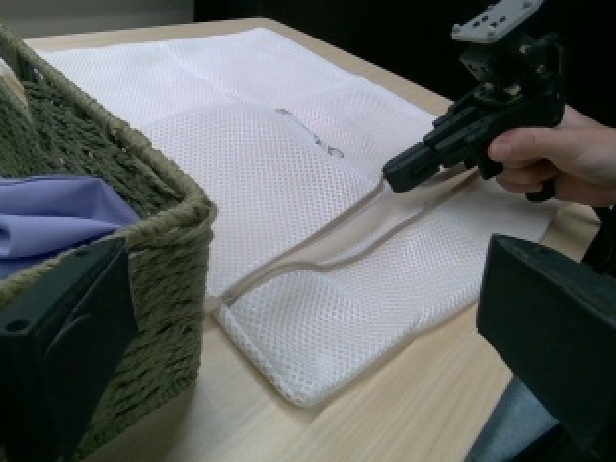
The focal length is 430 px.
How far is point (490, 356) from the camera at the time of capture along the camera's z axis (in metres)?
0.276

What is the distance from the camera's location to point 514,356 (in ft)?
0.302

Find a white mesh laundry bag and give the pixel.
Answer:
(271, 151)

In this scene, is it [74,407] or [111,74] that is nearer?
[74,407]

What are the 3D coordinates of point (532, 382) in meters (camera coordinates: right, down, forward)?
(0.043, 0.029, 0.087)

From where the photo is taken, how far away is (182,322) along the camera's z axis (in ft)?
0.558

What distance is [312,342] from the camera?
23.9 cm

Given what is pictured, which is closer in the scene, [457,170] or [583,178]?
[583,178]

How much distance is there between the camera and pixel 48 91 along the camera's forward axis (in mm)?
191

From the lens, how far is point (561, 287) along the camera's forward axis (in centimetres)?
7.9

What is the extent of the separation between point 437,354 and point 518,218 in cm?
18.7

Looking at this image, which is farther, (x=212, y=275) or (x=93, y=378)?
(x=212, y=275)

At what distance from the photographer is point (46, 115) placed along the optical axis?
0.667 feet

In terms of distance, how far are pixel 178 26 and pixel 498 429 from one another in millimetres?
624

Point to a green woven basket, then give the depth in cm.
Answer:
[172,251], 13.8 cm

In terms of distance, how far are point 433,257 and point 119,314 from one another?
0.279 m

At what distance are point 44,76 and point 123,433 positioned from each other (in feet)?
0.556

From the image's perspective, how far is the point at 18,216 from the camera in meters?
0.165

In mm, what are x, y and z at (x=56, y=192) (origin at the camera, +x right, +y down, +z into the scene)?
(-106, -16, 170)
